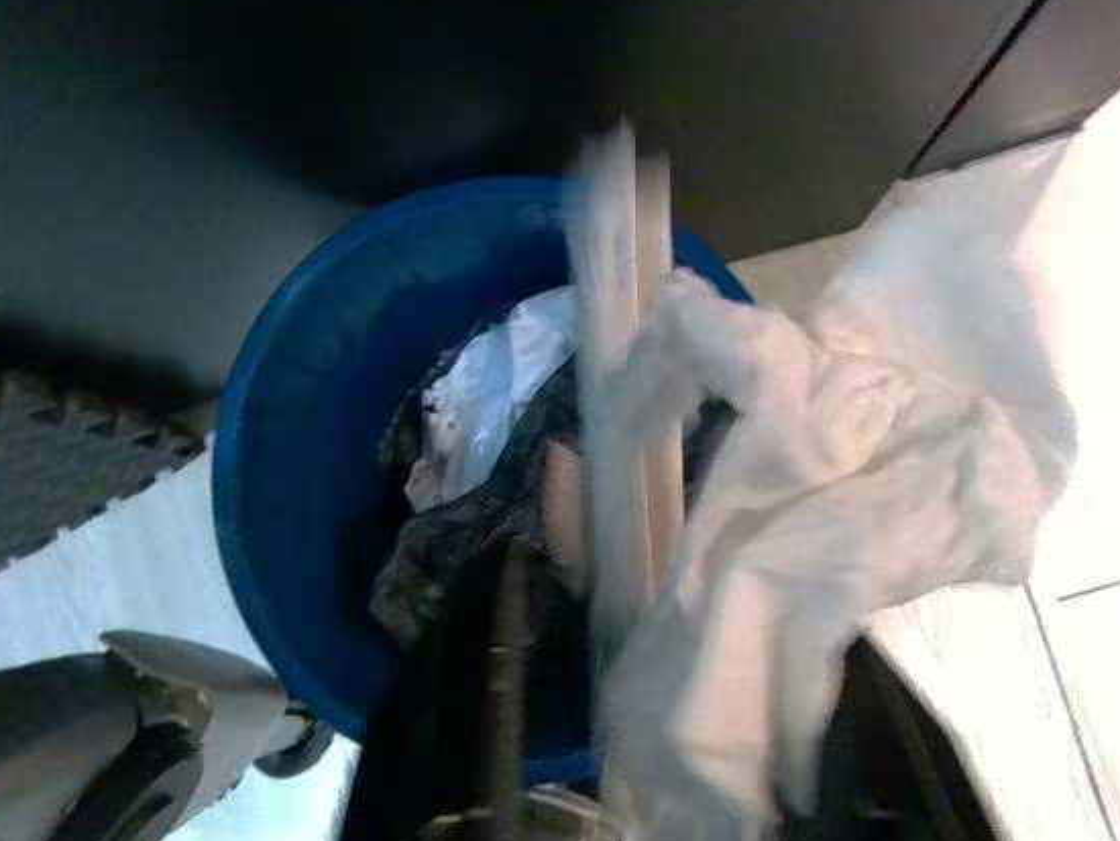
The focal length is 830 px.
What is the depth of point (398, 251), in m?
0.449
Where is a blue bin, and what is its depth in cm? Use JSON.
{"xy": [442, 259], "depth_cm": 47.3}
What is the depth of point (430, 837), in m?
0.068
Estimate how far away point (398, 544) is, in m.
0.452
